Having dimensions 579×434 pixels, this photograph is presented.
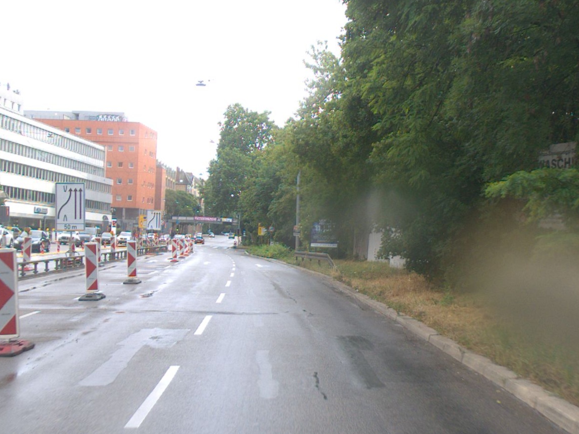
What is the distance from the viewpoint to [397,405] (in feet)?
23.9

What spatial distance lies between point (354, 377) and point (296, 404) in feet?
5.52

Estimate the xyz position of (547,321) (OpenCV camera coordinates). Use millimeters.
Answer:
(3689, 1430, 11376)

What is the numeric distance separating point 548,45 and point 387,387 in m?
8.43

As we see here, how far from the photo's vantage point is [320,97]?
4297cm

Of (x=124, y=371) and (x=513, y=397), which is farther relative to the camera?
(x=124, y=371)

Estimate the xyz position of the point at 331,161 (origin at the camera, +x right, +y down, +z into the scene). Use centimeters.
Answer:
(147, -190, 2863)

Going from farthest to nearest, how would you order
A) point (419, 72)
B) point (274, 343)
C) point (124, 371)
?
point (419, 72)
point (274, 343)
point (124, 371)

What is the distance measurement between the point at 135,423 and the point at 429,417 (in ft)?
8.07

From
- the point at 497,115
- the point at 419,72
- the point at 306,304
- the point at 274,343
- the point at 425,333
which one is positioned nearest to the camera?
the point at 274,343

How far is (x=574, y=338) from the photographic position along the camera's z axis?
9.60m

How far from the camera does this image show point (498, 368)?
8863mm

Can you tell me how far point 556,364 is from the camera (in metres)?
8.14

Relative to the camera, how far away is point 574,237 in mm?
11397

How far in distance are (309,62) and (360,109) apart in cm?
2033

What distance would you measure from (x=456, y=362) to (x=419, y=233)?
28.3 feet

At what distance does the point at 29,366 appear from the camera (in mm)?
9155

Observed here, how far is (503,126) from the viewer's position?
52.7 feet

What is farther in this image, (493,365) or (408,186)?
(408,186)

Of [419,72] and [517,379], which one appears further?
[419,72]

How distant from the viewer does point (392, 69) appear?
18.6 metres

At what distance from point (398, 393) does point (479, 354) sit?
2358mm

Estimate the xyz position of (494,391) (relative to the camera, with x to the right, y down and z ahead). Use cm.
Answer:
(209, 170, 815)
